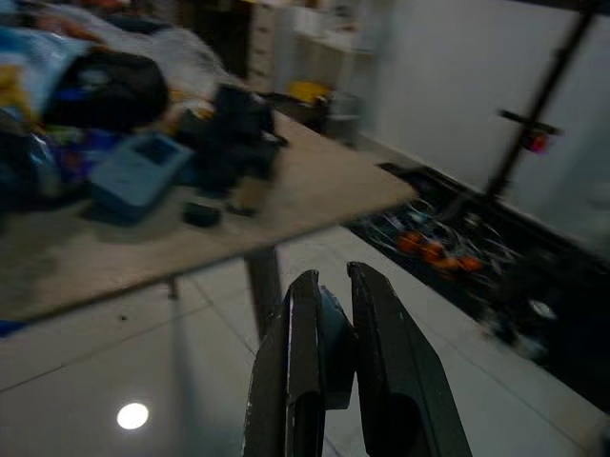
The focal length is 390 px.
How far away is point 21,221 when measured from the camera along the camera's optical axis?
0.916 feet

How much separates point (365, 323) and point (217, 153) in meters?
0.289

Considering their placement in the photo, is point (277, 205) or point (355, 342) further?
point (277, 205)

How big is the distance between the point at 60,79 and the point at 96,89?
2.3 cm

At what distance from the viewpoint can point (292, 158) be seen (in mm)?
436

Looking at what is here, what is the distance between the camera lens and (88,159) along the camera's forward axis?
0.942 ft

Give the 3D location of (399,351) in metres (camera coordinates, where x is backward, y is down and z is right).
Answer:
(-0.073, 0.025, 0.018)

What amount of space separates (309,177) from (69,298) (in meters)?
0.245

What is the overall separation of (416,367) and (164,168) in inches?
11.12

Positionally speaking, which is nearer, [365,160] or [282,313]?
[282,313]

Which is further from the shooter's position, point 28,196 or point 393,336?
point 28,196

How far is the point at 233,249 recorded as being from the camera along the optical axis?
0.958 ft

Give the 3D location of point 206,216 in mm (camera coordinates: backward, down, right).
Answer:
(-310, -4, -79)

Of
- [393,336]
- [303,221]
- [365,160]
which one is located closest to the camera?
[393,336]

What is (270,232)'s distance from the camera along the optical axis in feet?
1.034

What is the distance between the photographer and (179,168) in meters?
0.322

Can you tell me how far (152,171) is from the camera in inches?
11.88

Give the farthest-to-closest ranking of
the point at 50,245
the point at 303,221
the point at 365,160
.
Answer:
1. the point at 365,160
2. the point at 303,221
3. the point at 50,245

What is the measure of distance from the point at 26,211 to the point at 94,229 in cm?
5.6

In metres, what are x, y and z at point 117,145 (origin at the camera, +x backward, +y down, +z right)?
(-0.303, -0.059, -0.147)

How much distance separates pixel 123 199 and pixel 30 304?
0.296 feet

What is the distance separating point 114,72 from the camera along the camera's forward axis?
0.305 metres

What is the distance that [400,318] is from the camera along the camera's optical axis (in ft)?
0.264
